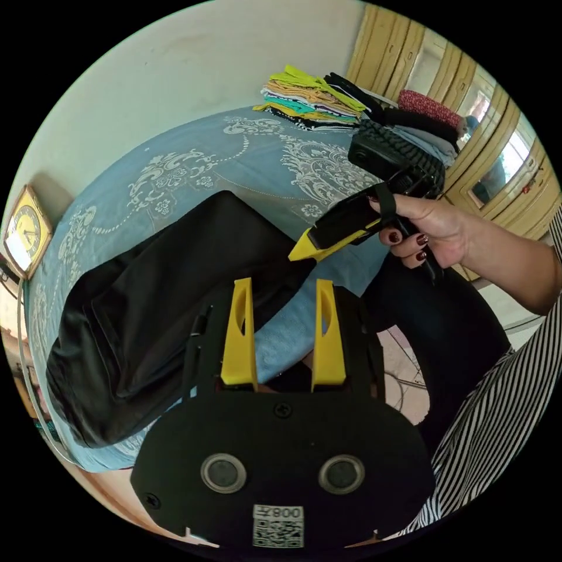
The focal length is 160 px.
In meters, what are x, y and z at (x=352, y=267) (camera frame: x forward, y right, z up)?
(0.317, 0.141, 0.040)

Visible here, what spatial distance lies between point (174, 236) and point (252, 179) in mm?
262

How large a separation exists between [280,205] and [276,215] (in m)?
0.036

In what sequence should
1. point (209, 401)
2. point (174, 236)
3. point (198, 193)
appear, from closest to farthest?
point (209, 401) < point (174, 236) < point (198, 193)

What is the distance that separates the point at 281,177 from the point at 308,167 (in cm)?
11.3

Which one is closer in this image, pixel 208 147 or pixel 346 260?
pixel 346 260

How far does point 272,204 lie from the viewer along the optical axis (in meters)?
0.357

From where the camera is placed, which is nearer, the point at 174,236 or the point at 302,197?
the point at 174,236

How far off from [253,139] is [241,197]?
364mm

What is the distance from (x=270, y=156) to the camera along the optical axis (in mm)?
433

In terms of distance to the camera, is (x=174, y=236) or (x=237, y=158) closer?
(x=174, y=236)

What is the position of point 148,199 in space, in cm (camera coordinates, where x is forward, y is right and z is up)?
(34.4, -38.6, 25.5)

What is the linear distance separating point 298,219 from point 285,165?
0.741 ft

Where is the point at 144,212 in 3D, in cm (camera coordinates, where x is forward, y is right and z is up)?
(32.8, -37.6, 20.5)

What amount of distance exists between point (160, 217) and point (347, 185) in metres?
0.517

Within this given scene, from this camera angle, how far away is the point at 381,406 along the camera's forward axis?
0.045 metres

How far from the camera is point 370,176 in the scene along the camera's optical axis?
44.8 cm

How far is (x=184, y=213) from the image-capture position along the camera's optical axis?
332mm

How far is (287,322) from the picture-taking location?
27.4 centimetres

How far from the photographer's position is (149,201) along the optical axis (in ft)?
1.119

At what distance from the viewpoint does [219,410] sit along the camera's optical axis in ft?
0.151

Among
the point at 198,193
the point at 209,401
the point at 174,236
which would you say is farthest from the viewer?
the point at 198,193

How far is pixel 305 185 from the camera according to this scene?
15.41 inches
